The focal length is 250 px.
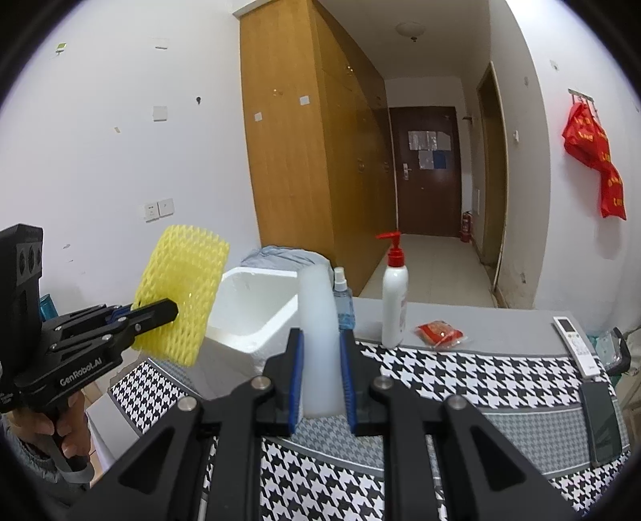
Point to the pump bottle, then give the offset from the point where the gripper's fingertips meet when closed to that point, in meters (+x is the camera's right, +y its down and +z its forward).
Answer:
(395,297), offset (0.116, 0.002, 0.244)

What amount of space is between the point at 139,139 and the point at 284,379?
133.9cm

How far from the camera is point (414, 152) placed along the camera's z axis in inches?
126.15

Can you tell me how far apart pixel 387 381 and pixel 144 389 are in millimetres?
479

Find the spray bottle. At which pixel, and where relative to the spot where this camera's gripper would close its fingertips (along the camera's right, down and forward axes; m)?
(343, 301), offset (0.042, 0.017, 0.329)

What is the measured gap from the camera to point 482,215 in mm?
2414

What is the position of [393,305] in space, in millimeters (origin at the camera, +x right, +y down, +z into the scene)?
(116, 52, 378)

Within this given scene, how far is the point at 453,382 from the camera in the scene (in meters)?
0.311

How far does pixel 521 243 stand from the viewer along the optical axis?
1.228m

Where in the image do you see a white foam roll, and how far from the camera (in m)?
[319,321], 0.131 m

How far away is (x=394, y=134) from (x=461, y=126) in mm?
1078

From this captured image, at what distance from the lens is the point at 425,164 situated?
320.3 centimetres

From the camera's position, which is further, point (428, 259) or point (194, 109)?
point (428, 259)

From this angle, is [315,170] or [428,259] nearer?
[315,170]

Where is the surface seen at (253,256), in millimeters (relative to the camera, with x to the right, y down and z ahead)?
(-475, -113, 1683)

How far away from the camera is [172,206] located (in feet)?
3.577

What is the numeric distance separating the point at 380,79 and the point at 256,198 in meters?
2.755

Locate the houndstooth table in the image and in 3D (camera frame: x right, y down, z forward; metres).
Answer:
(461, 373), at (0.226, 0.161, 0.324)

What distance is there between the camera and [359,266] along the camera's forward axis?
6.852ft

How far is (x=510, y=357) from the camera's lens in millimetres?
318

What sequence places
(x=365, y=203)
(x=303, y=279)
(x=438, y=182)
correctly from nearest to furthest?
(x=303, y=279), (x=365, y=203), (x=438, y=182)
